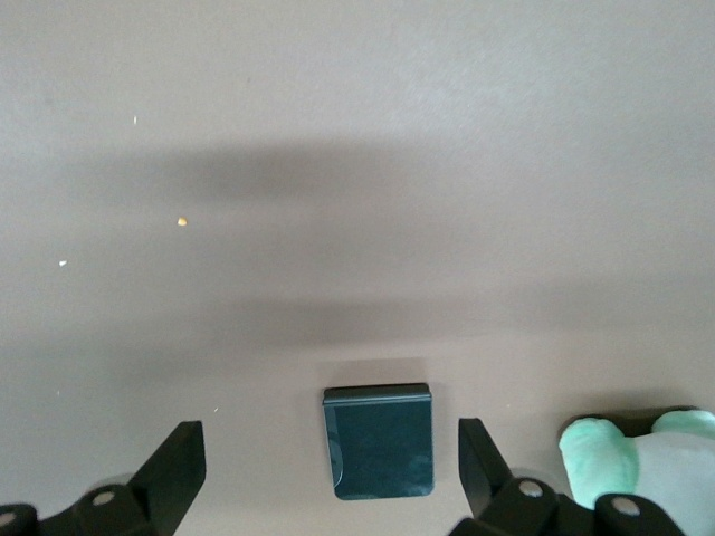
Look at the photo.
1. Can I get the width of the phone at (381, 441)? Roughly is fine.
Approx. 7 cm.
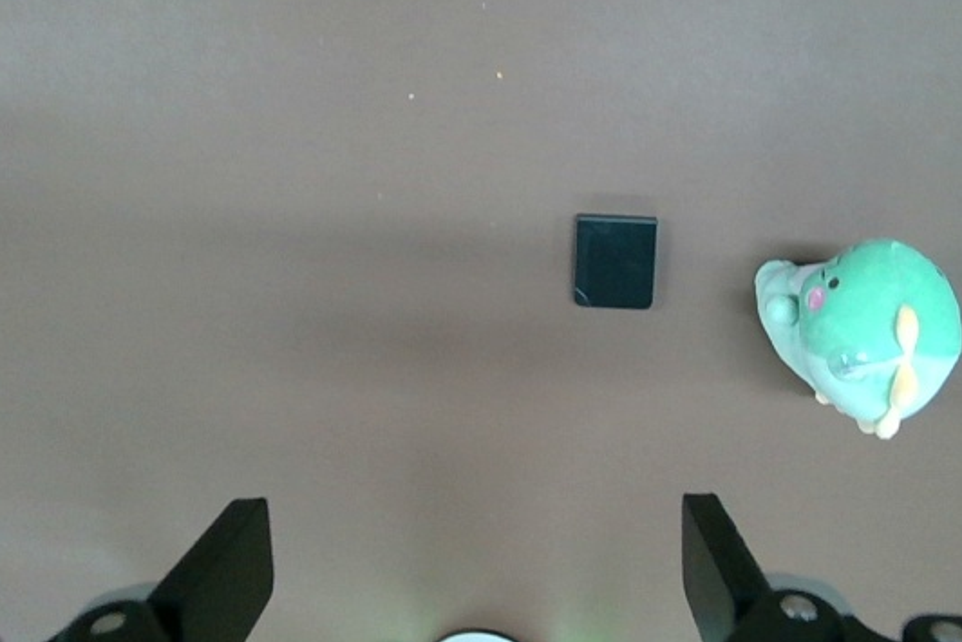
2. Can I get the width of the black phone at (615, 261)? Roughly is fine.
Approx. 7 cm.
